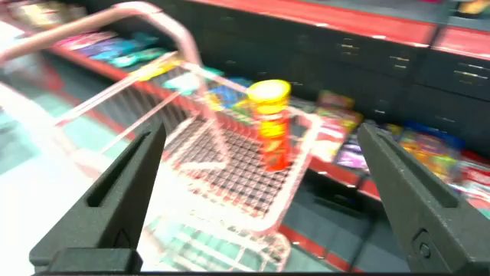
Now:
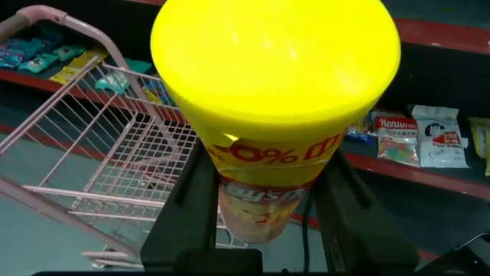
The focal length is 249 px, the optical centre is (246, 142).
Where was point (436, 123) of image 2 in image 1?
out of view
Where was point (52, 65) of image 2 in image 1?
[139, 62]
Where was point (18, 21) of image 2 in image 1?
[119, 11]
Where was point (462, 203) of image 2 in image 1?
out of view
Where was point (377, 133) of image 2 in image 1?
[466, 185]
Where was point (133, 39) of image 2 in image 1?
[211, 47]
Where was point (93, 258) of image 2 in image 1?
hidden
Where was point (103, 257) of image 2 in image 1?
hidden
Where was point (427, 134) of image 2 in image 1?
out of view
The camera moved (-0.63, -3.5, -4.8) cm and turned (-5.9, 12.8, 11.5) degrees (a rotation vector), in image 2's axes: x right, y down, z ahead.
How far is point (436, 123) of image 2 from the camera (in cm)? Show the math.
Match in image 1: out of view, so can't triangulate
Depth ≈ 79.9 cm
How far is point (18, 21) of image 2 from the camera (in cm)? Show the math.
Match in image 1: (119, 11)
Lens distortion: small
With the camera's turn undone = (119, 11) rotated by (5.9, -12.8, -11.5) degrees = (-8, -9)
Shift in y = -9 - 21 = -30 px
Pixels from centre = -9 - 142 = -151 px
Depth = (focal length · move down - pixels from centre · move ahead) / shift = (249 · (-3.5) - (-151) · (-4.8)) / (-30) = (-871.5 - 724.8) / (-30) = -1596.3 / (-30) = 53.2 cm
